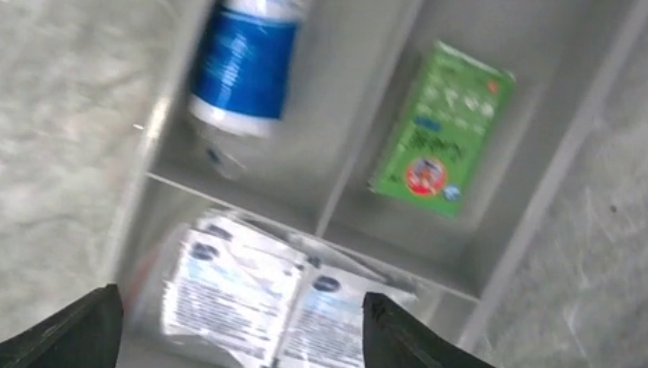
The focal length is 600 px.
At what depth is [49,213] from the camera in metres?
0.249

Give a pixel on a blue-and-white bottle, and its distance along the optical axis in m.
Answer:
[251, 24], 0.207 m

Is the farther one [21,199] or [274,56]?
[21,199]

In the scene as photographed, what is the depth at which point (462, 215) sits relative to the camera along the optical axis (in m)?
0.258

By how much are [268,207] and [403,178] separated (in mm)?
54

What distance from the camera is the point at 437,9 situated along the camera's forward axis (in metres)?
0.242

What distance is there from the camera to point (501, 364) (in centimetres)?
27.3

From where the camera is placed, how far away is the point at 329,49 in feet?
0.795

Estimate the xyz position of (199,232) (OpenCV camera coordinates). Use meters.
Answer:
(-0.052, 0.020, 0.245)

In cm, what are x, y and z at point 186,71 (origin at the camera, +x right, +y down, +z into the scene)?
(-5.1, -4.1, 22.2)

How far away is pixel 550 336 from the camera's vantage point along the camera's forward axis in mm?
272

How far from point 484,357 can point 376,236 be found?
0.076 metres

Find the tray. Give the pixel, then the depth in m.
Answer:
(564, 163), 0.244 m

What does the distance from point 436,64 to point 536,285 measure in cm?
10.7

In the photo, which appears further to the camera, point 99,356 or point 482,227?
point 482,227

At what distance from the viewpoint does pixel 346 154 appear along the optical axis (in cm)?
24.6

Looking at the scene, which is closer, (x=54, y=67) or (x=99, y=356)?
(x=99, y=356)

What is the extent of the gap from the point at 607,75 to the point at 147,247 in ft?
0.645

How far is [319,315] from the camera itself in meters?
0.251

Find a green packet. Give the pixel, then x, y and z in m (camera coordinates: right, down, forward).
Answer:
[441,128], at (0.043, -0.020, 0.231)
